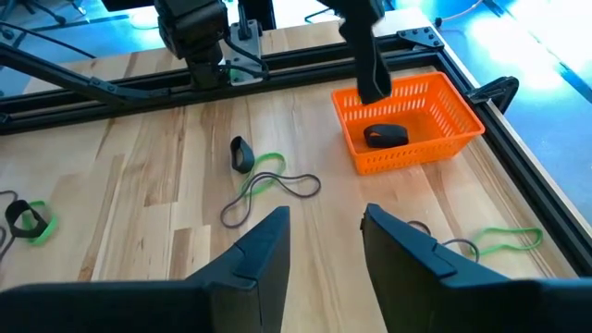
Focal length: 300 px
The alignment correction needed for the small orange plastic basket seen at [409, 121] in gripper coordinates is 13.7 cm to the right and 3.2 cm down.
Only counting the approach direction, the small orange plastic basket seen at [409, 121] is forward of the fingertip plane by 31.8 cm.
